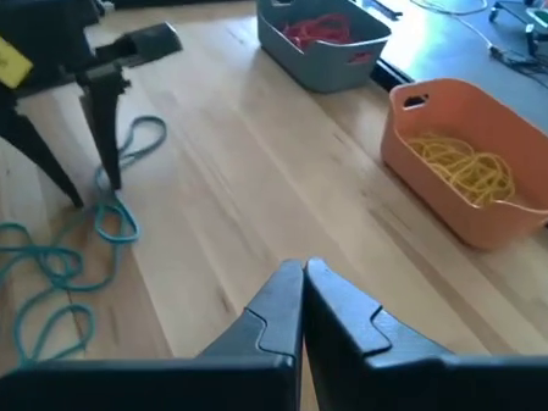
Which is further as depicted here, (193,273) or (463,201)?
(463,201)

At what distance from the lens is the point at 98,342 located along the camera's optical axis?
0.714 feet

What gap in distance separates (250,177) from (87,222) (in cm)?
12.8

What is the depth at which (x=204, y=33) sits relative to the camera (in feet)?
1.59

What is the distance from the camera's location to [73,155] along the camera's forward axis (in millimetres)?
313

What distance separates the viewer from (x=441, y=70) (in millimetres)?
2447

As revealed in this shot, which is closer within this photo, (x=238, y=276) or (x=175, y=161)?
(x=238, y=276)

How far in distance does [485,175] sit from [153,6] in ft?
1.47

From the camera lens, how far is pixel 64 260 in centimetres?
24.8

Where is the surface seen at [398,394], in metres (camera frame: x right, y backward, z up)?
(0.015, -0.047, -0.023)

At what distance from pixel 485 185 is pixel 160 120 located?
29.2 centimetres

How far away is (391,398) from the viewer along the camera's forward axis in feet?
0.16

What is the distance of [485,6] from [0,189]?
3.89 m

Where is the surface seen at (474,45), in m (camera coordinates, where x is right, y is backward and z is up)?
(1.388, -2.753, 1.111)

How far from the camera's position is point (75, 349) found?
0.700 feet

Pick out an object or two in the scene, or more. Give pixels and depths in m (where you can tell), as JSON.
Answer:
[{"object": "grey-blue basket", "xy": [322, 37]}, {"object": "orange basket", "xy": [487, 177], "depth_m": 0.348}]

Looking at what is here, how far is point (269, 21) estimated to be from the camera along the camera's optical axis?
18.52 inches

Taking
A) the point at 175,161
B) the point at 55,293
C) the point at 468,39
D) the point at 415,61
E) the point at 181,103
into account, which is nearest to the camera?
the point at 55,293
